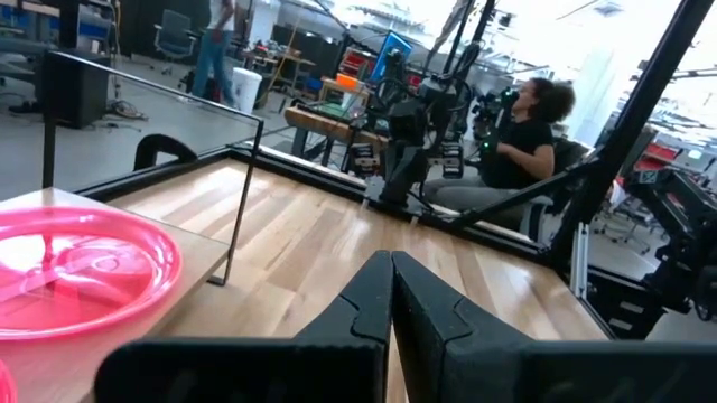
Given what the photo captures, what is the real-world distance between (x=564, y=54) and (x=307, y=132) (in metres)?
3.857

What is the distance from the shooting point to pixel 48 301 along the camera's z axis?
9.16 inches

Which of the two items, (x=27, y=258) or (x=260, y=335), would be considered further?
(x=260, y=335)

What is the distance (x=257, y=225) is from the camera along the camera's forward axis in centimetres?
53.8

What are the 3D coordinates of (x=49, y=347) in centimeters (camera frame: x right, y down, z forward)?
(-17.8, 8.2, 20.5)

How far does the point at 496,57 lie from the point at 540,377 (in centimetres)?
523.5

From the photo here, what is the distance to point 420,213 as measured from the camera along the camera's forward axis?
2.506 ft

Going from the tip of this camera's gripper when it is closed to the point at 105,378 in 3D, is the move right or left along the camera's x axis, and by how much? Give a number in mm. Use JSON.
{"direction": "left", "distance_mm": 35}

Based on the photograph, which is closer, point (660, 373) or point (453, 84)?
point (660, 373)

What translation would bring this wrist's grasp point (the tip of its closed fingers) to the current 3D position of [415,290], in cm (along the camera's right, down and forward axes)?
(0.2, -0.1, -3.2)

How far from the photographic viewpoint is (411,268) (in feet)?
0.298

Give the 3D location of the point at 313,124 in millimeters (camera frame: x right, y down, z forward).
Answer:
(-237, -395, 1799)

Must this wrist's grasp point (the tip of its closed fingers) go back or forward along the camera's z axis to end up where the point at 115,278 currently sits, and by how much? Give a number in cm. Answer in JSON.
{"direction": "forward", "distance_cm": 16.7}

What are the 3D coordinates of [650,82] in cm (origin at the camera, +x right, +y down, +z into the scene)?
(51.7, -21.8, 64.0)

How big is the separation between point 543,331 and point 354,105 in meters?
1.717

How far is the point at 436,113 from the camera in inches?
24.28

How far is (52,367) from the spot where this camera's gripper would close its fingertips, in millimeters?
210

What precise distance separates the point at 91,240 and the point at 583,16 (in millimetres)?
5257

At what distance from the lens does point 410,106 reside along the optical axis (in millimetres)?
580

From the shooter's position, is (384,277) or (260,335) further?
(260,335)

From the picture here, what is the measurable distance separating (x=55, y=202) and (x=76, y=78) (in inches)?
139.54

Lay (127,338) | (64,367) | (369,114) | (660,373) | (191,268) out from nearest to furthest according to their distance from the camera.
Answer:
(660,373) < (64,367) < (127,338) < (191,268) < (369,114)

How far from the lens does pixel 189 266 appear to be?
32.2 cm

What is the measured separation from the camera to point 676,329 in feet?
2.572

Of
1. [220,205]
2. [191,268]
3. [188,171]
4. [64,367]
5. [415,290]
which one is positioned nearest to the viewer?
[415,290]

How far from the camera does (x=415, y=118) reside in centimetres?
57.7

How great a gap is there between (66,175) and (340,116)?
1796mm
